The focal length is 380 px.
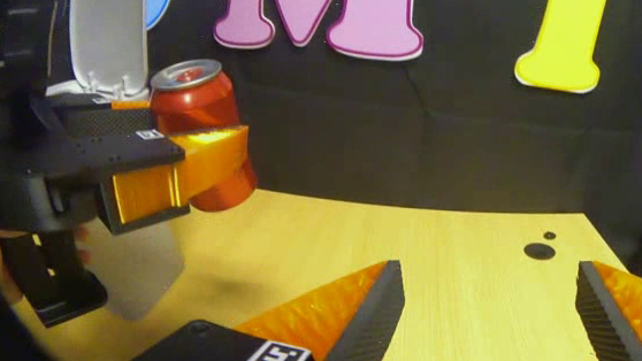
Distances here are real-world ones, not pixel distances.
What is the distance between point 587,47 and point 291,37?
0.511 m

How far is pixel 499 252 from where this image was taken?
57.9cm

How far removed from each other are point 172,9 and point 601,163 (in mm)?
920

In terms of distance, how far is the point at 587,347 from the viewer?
351 millimetres

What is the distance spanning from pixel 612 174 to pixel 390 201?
472 mm

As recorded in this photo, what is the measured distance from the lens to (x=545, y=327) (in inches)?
16.08

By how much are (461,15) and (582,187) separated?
47.4 cm

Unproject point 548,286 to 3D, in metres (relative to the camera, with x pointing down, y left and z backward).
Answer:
(0.207, -0.330, -0.481)

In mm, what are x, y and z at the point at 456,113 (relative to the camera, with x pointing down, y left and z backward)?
(-130, -228, -587)

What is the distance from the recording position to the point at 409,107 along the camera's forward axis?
60.1 centimetres

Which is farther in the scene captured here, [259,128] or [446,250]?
[259,128]

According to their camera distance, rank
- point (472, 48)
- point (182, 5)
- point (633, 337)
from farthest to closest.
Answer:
point (182, 5) > point (472, 48) > point (633, 337)

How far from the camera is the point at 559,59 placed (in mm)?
485

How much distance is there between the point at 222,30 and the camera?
1.963ft

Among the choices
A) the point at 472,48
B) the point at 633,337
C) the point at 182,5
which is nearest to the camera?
the point at 633,337

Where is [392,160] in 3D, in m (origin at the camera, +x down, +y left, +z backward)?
(-0.042, -0.133, -0.674)

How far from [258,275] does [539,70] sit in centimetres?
60.0

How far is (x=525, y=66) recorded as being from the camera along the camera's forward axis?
0.508m

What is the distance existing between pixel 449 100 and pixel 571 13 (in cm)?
27.5

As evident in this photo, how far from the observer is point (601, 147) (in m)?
0.556

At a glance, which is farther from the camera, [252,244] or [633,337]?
[252,244]

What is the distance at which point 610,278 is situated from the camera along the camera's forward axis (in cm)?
10.0

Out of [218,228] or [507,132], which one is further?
[218,228]
